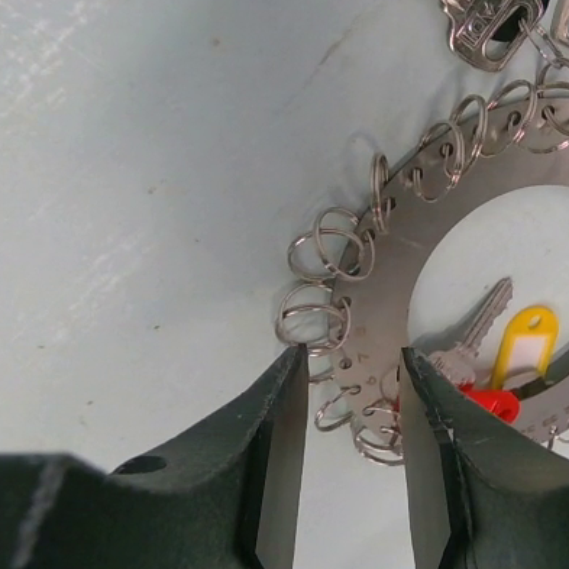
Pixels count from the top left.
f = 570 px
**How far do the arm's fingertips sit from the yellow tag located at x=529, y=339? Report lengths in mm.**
93

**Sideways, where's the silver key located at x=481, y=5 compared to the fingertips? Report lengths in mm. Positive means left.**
-34

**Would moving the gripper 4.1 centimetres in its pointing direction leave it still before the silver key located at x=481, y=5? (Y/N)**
Y

